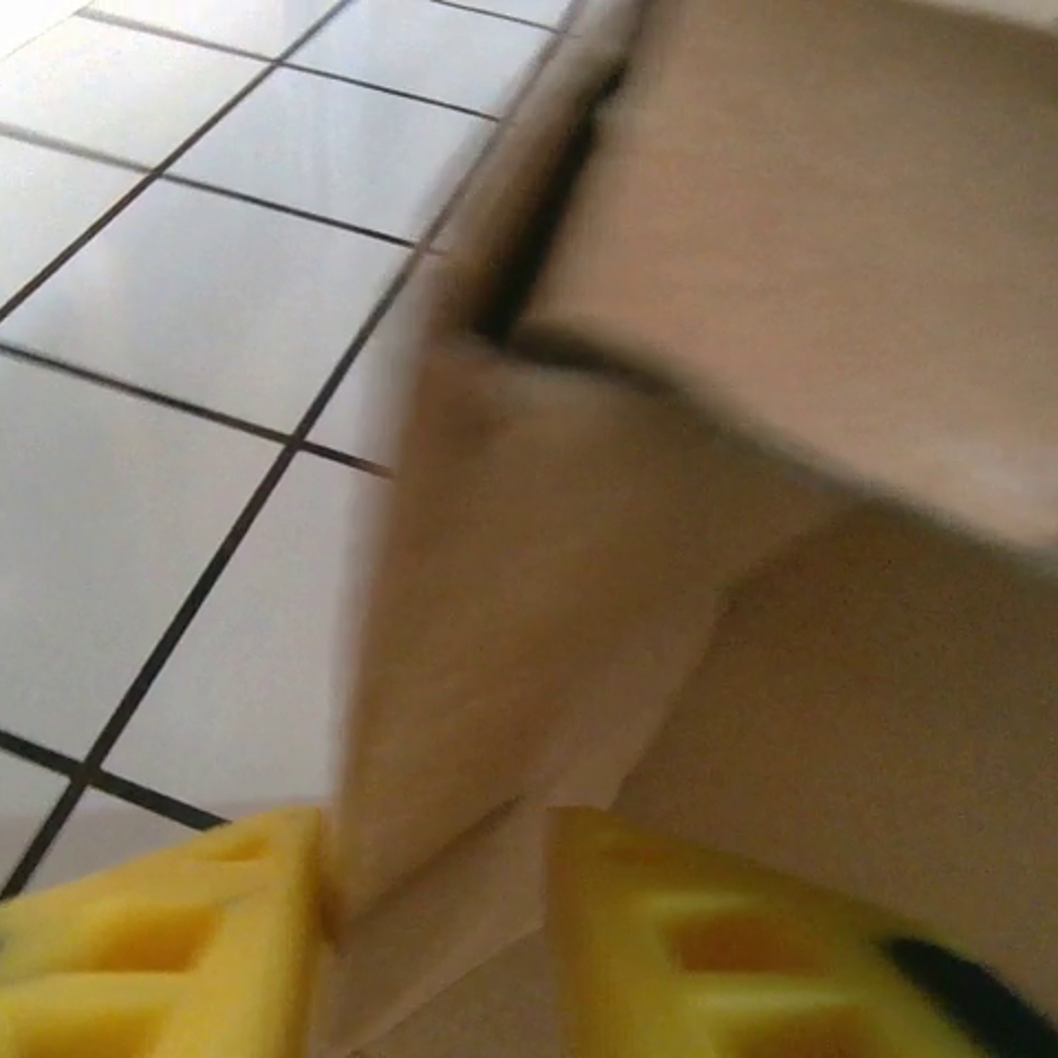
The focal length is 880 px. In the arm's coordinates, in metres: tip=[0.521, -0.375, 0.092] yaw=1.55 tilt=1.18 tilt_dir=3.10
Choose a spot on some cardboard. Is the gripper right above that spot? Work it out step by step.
Cardboard: pixel (790, 655)
Spot straight below the gripper: (407, 1012)
Error right in the picture ≈ 0.084 m
Error up in the picture ≈ 0.072 m
Picture right, in the arm's axes = (cos(yaw), sin(yaw)) = (cos(1.55), sin(1.55)) = (0.021, 1.000)
Picture up, in the arm's axes = (-sin(yaw), cos(yaw)) = (-1.000, 0.021)
Move = error right × picture right + error up × picture up = 0.084 × (0.021, 1.000) + 0.072 × (-1.000, 0.021) = (-0.070, 0.086) m
New position = tip + move = (0.521, -0.375) + (-0.070, 0.086) = (0.451, -0.289) m
Length of the move = √((-0.070)² + 0.086²) = 0.111 m
Lined up (within 0.02 m)? 0.111 ≥ 0.02, so no
